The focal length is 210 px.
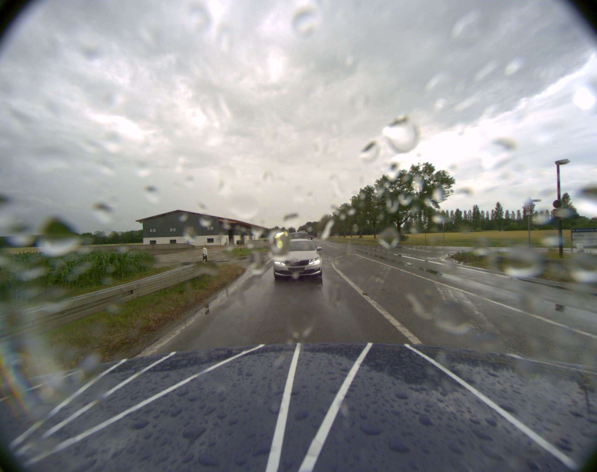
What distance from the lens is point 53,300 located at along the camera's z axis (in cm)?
841

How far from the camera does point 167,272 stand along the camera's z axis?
44.0 ft

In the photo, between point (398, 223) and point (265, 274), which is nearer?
point (265, 274)

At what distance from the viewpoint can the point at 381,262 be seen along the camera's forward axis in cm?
1212

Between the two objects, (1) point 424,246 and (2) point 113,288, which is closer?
(2) point 113,288

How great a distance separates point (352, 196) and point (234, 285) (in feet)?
195

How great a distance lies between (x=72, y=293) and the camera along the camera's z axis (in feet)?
29.8

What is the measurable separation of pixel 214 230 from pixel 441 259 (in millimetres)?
57581

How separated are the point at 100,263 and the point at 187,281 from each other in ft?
30.4

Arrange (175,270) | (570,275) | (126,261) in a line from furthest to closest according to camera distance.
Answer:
(175,270) → (126,261) → (570,275)

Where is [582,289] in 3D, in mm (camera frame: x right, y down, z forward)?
(7879, 1434, 5848)

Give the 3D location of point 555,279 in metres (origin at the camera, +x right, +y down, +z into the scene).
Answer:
(8.10, 1.31, 6.63)

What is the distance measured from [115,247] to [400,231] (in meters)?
58.4

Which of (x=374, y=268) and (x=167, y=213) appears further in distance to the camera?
(x=167, y=213)

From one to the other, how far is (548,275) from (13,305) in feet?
62.1

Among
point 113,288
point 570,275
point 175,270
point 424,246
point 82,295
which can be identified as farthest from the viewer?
point 424,246

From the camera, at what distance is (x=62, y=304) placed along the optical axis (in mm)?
7716

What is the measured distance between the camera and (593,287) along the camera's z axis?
18.7 ft

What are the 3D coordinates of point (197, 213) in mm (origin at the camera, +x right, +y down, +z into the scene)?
(-29134, -7081, 59727)

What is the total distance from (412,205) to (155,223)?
6472cm

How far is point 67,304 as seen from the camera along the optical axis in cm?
765

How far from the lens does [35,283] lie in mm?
7673

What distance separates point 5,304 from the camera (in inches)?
330
